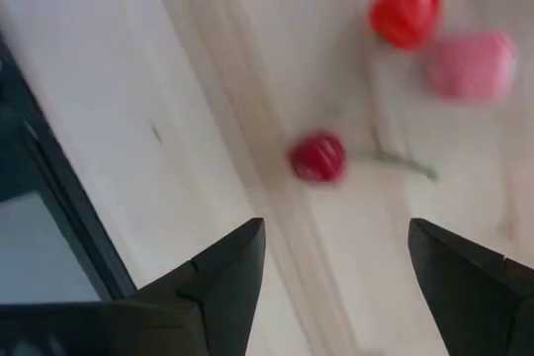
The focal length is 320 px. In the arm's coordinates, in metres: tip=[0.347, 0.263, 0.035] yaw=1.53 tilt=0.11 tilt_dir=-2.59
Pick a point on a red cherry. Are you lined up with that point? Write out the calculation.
Red cherry: at (317, 154)
Spot straight below the gripper: (344, 196)
Gap right in the image ≈ -0.012 m
Gap up in the image ≈ 0.023 m
Image right, in the arm's axes = (cos(yaw), sin(yaw)) = (cos(1.53), sin(1.53)) = (0.041, 0.999)
Image up, in the arm's axes = (-sin(yaw), cos(yaw)) = (-0.999, 0.041)
Move = gap right · image right + gap up · image up = -0.012 · (0.041, 0.999) + 0.023 · (-0.999, 0.041) = (-0.023, -0.011) m
Target = tip + move = (0.347, 0.263) + (-0.023, -0.011) = (0.324, 0.252) m
Length of the move = √((-0.023)² + (-0.011)²) = 0.025 m
Lined up (within 0.02 m)? 0.025 ≥ 0.02, so no
